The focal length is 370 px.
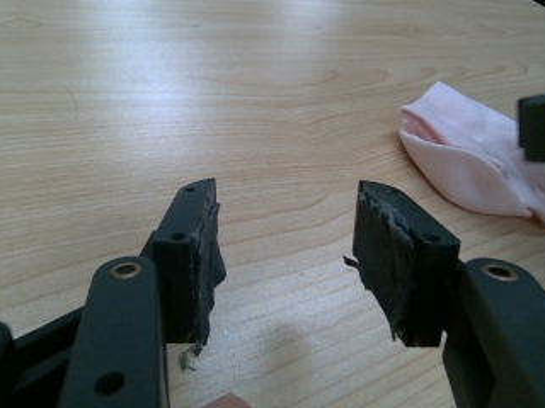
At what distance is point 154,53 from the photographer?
204 mm

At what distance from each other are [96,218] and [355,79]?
0.18m

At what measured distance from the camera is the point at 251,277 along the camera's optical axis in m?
0.13

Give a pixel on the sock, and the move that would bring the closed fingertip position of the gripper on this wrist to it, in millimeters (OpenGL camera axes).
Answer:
(477, 160), offset (92, 22, -64)

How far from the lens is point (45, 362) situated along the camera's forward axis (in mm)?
61

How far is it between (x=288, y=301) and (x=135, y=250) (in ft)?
0.18

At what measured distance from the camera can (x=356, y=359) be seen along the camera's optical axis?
12.1cm

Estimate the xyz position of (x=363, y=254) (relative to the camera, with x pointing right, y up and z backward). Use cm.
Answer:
(2.3, -1.3, -9.7)

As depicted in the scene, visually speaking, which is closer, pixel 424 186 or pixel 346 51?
pixel 424 186

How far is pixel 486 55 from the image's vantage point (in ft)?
1.10

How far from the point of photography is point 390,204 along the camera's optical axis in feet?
0.28

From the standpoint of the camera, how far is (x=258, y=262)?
134mm

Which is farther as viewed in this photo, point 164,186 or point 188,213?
point 164,186

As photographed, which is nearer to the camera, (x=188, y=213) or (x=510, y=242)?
(x=188, y=213)

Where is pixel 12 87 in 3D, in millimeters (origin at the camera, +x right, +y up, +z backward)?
(-116, 52, -158)

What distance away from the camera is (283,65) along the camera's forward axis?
0.759ft

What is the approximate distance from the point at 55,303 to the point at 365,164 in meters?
0.15

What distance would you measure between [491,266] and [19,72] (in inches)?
7.82
